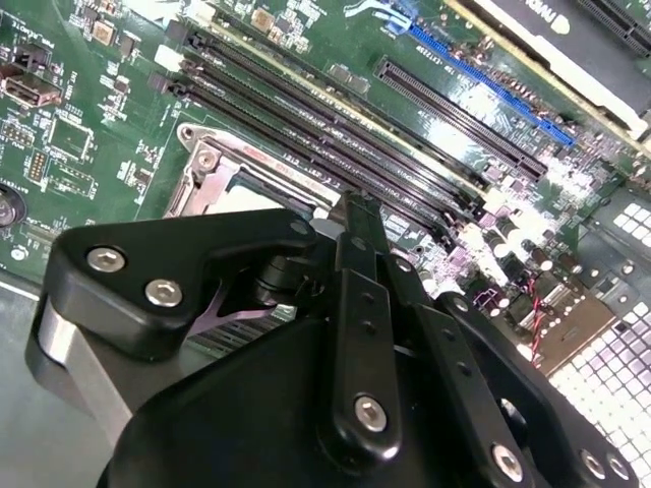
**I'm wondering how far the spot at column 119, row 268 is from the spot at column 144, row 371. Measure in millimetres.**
19 mm.

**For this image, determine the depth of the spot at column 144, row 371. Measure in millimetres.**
70 mm.

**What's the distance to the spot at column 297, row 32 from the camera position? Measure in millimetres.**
160 mm.

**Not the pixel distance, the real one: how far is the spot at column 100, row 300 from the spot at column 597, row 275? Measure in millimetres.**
222 mm.

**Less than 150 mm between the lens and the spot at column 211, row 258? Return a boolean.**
True

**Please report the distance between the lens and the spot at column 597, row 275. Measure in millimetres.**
202 mm.

